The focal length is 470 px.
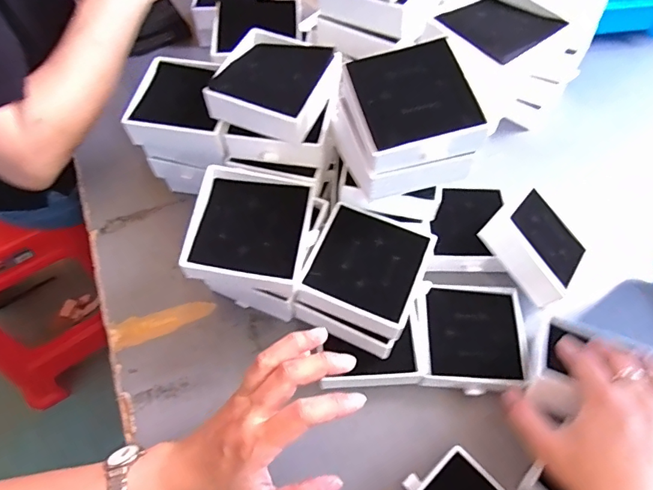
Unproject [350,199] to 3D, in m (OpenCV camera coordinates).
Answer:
(0.021, -0.041, 0.424)

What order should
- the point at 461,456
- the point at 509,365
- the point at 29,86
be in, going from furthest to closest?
1. the point at 29,86
2. the point at 509,365
3. the point at 461,456

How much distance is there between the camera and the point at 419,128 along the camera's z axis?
0.33m

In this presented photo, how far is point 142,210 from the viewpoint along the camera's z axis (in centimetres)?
52.7

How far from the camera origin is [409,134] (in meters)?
0.33

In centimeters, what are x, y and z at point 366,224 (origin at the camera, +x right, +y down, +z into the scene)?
(3.4, -1.8, 39.7)

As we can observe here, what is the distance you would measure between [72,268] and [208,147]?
3.498 feet

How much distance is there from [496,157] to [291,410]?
41.6 cm

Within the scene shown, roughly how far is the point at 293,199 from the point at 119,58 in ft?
0.89

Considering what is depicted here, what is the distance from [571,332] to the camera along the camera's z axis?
41.1cm

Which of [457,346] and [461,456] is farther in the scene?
[457,346]

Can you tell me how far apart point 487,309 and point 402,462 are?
0.15m

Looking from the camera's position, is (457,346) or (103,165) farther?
(103,165)

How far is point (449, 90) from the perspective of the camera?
13.41 inches

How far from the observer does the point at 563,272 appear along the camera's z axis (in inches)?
16.98

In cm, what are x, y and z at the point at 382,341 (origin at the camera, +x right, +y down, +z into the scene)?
(4.5, 7.8, 38.3)

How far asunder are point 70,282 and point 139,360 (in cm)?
100.6

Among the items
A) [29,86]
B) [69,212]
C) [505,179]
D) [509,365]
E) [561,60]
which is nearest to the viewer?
[509,365]

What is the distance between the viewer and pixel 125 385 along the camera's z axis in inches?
16.82

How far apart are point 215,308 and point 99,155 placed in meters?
0.26

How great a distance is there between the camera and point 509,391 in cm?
37.9

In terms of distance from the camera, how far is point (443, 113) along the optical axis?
1.088 feet
